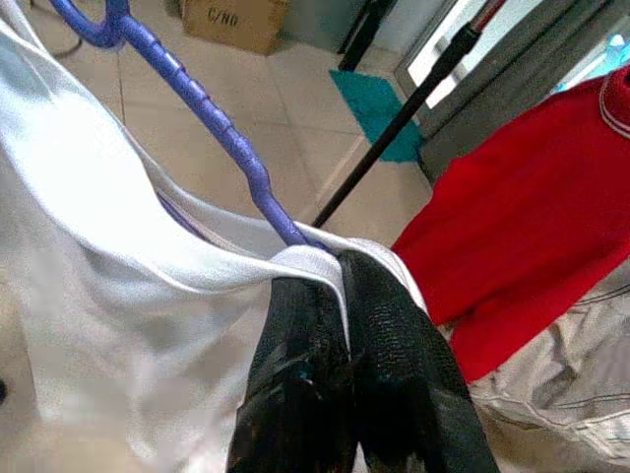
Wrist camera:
- Distance of the spot at pixel column 421, row 221 from the lens, in m?
- Roughly 0.627 meters.
- What is the distance between the camera and the spot at pixel column 461, row 384, in m?
- Roughly 0.061 meters.
- please estimate depth for the spot at pixel column 281, row 339
Report lengths in m.
- Roughly 0.064 meters.
- From the camera, how far is the spot at pixel column 213, row 259, in m?
- Roughly 0.083 meters.
- The spot at pixel column 545, row 37 is how far from the camera, in m?
- Roughly 1.124 meters.
